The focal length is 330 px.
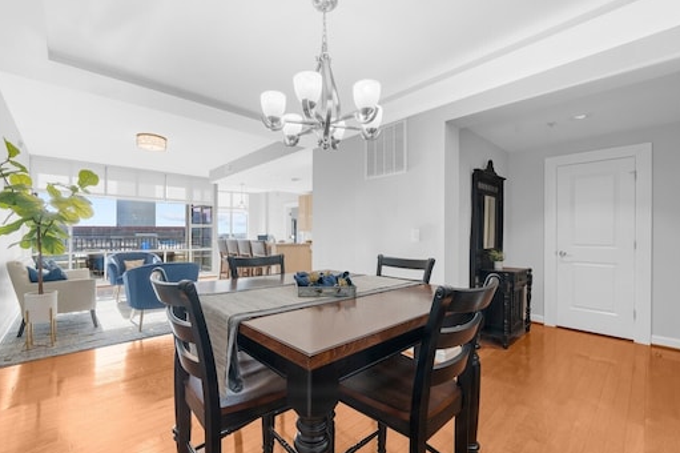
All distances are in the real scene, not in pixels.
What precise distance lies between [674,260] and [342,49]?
379 centimetres

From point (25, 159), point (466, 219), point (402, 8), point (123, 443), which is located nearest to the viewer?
point (123, 443)

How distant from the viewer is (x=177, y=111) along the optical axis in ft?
10.7

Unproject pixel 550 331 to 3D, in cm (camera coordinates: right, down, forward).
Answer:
(241, 122, 391)

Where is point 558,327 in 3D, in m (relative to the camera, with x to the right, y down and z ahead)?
(2.59, 1.21, 4.05)

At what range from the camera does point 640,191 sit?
3.61 metres

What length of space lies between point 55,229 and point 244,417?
131 inches

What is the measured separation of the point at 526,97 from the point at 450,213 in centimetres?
103

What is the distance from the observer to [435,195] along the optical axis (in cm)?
302

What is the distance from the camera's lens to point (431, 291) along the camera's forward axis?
1.78 metres

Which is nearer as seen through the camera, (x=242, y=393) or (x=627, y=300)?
(x=242, y=393)

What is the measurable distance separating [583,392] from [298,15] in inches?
129

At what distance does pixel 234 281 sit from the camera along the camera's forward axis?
198 cm

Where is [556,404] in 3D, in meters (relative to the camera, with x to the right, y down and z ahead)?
(1.45, 1.20, 2.27)

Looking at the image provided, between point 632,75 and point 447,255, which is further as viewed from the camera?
point 447,255

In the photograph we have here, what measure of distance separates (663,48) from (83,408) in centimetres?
418

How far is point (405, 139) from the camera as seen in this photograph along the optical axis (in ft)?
10.7

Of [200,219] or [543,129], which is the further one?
[200,219]

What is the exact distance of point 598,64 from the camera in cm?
224

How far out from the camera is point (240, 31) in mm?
2284

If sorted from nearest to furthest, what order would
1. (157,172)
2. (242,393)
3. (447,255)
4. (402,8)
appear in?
(242,393) → (402,8) → (447,255) → (157,172)

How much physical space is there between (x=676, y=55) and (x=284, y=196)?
8898 mm

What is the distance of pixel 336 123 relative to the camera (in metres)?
2.01
